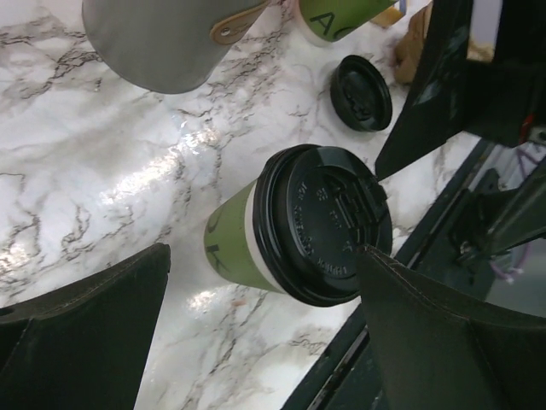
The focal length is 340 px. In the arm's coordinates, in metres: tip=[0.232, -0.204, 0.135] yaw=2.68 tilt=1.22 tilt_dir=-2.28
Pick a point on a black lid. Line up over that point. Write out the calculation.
Black lid: pixel (359, 90)
Where the gripper would land: (177, 270)
Gap right in the picture: about 0.195 m
Gap up in the picture: about 0.219 m
Picture right, in the arm's axes = (cos(yaw), sin(yaw)) = (cos(2.68), sin(2.68)) = (-0.895, 0.445)
Picture up, in the arm's axes = (-sin(yaw), cos(yaw)) = (-0.445, -0.895)
Move = gap right * picture right + gap up * picture up = 0.195 * (-0.895, 0.445) + 0.219 * (-0.445, -0.895) = (-0.272, -0.109) m
Goal = tip + move = (0.232, -0.204) + (-0.272, -0.109) = (-0.040, -0.313) m
Distance to move = sqrt((-0.272)^2 + (-0.109)^2) = 0.293 m
Lined up already (within 0.02 m)? 0.293 >= 0.02, so no
